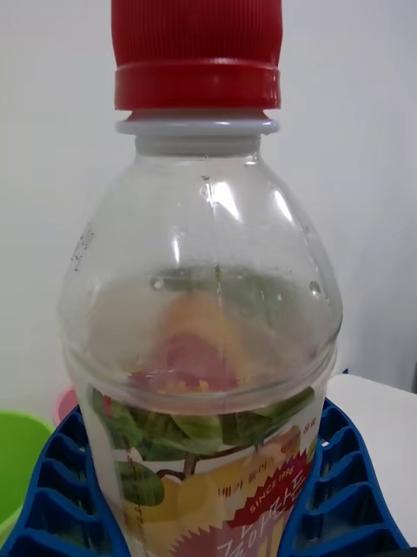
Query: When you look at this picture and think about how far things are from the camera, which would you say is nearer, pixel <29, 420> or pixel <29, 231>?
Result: Pixel <29, 420> is nearer the lens.
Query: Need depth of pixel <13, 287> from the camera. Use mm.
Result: Somewhere near 364 millimeters.
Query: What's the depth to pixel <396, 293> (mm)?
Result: The camera is 1062 millimeters from pixel <396, 293>.
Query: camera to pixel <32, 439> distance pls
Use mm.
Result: Roughly 270 millimeters from the viewpoint.
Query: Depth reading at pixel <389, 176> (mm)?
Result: Around 899 millimeters.
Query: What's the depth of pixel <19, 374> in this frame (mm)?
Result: 377 millimeters or so.
